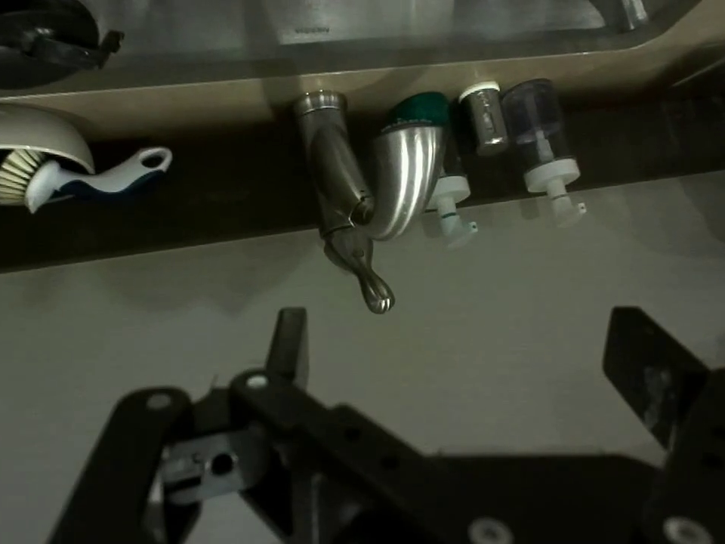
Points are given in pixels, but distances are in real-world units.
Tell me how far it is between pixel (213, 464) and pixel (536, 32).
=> Estimated: 546 mm.
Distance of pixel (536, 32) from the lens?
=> It's about 541 mm away.
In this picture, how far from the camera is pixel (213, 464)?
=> That's 113 mm.
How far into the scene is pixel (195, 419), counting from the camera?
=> It's about 110 mm away.
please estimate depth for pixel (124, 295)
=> It's about 589 mm away.
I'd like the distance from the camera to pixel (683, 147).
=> 758 mm from the camera.
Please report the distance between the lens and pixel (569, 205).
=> Close to 607 mm.
